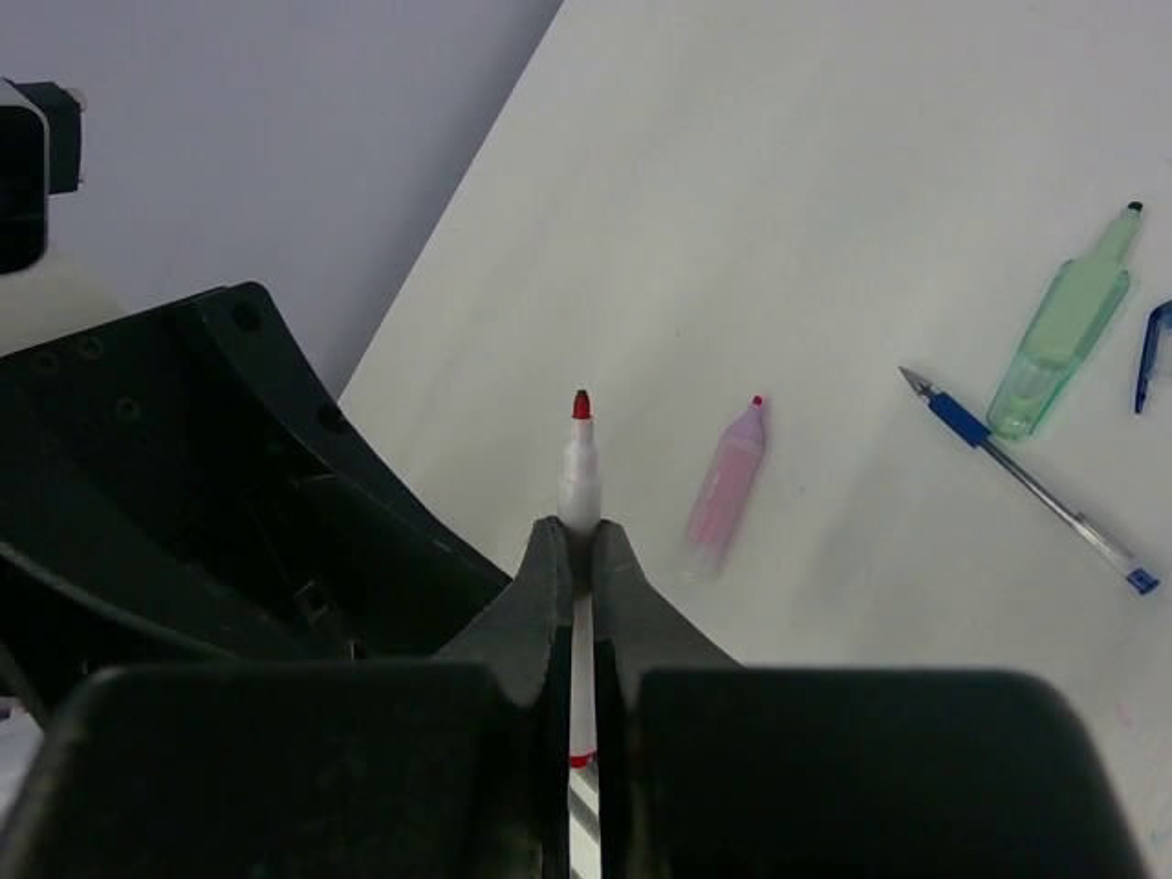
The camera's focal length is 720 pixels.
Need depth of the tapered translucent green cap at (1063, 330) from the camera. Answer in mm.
304 millimeters
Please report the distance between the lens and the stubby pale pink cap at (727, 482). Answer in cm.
38 centimeters
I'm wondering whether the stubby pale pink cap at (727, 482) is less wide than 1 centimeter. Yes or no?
no
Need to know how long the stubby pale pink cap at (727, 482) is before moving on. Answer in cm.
10 centimeters
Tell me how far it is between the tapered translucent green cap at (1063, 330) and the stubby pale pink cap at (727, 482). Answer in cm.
16 centimeters
